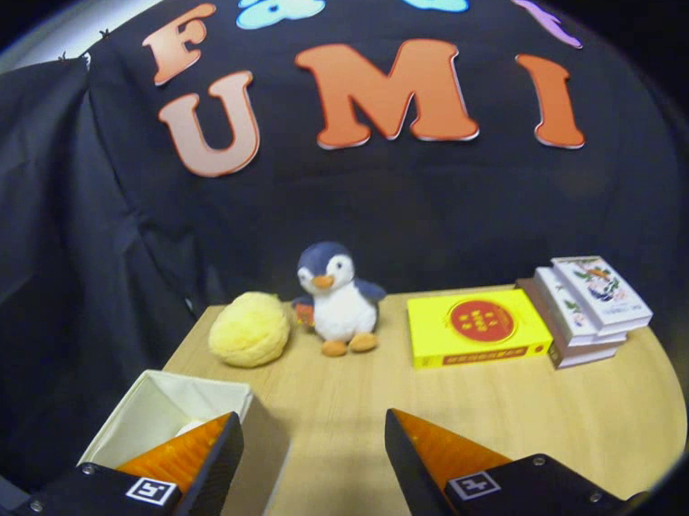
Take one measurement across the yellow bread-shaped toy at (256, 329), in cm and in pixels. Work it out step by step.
True span ~ 15.1 cm
Edges: (210, 329), (290, 329)
Apparent span = 290 - 210 = 80 px
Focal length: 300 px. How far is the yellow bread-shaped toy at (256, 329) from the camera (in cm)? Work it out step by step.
Depth = focal length * true span / apparent span = 300 * 15.1 / 80 = 56.6 cm
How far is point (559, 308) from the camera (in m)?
0.41
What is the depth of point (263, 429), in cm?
31.8
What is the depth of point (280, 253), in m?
0.84
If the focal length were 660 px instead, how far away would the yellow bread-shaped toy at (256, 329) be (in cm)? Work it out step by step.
Depth = focal length * true span / apparent span = 660 * 15.1 / 80 = 124.6 cm
